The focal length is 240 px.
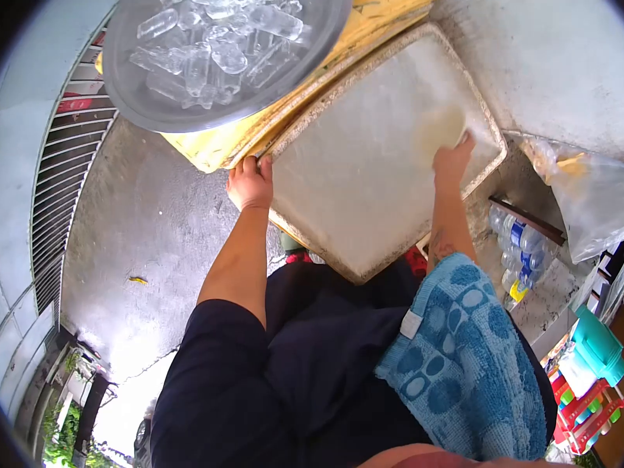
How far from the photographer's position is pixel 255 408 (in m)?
0.151

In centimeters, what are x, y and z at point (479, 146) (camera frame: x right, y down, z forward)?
(43.2, -23.2, 48.0)

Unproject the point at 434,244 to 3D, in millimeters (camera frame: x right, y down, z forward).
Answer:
(204, 17, 363)

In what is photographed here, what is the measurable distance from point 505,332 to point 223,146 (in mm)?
415

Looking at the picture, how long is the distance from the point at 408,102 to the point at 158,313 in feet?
5.734

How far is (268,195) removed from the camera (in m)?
0.455

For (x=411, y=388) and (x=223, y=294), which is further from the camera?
(x=223, y=294)

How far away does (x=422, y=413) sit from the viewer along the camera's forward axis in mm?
137

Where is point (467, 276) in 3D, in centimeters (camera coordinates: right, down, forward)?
(13.5, 3.7, 17.5)

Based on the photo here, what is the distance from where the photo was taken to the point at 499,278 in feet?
3.845

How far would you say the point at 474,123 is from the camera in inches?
18.74

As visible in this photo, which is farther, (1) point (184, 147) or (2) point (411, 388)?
(1) point (184, 147)

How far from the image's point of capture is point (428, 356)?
17.6 cm

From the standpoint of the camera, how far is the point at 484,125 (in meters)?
0.441

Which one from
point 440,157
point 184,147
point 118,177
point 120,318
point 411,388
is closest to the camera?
point 411,388

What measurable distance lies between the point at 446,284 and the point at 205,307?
0.259 metres

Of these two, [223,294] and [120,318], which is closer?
[223,294]

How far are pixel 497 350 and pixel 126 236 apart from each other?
4.556ft

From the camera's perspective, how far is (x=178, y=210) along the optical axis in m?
0.974

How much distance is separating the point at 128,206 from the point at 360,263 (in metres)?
1.089

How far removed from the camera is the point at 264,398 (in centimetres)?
16.3

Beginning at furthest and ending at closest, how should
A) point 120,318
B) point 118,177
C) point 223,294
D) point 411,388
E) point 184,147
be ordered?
point 120,318 > point 118,177 > point 184,147 > point 223,294 > point 411,388

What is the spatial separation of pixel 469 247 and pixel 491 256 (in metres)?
1.105
